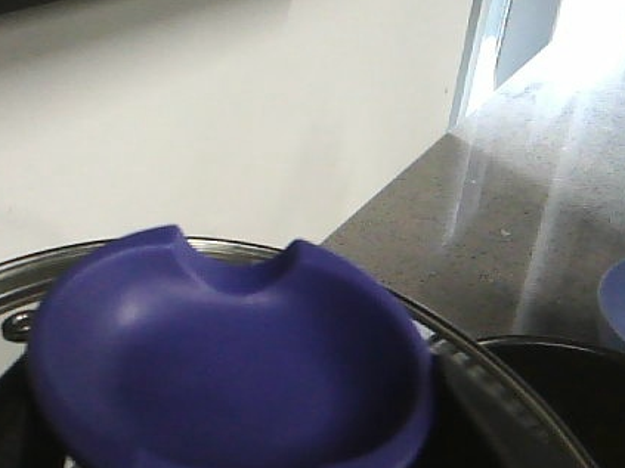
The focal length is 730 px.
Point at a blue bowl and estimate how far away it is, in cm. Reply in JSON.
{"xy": [246, 399], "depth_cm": 10.9}
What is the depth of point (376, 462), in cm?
9.3
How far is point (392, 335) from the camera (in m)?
0.114
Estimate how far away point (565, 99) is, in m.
1.024
